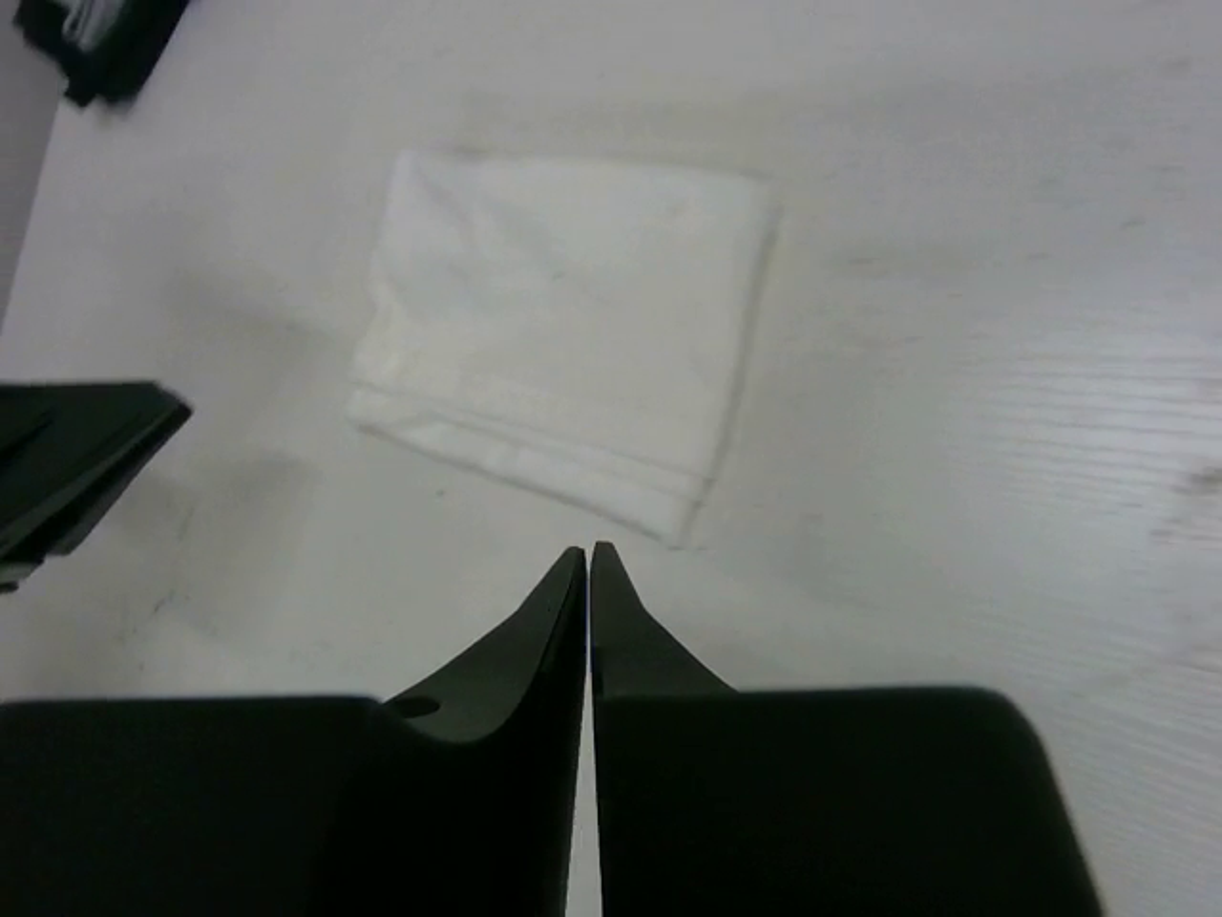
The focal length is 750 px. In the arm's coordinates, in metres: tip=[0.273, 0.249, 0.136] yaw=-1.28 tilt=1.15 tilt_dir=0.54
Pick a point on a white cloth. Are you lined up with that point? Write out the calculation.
White cloth: pixel (548, 348)
Spot straight below the gripper: (775, 587)
Gap right in the picture ≈ -0.086 m
Gap up in the picture ≈ 0.098 m
Picture right, in the arm's axes = (cos(yaw), sin(yaw)) = (cos(-1.28), sin(-1.28)) = (0.287, -0.958)
Picture up, in the arm's axes = (-sin(yaw), cos(yaw)) = (0.958, 0.287)
Move = gap right × picture right + gap up × picture up = -0.086 × (0.287, -0.958) + 0.098 × (0.958, 0.287) = (0.069, 0.111) m
Goal = tip + move = (0.273, 0.249) + (0.069, 0.111) = (0.342, 0.360) m
Length of the move = √(0.069² + 0.111²) = 0.131 m
Lined up (within 0.02 m)? 0.131 ≥ 0.02, so no
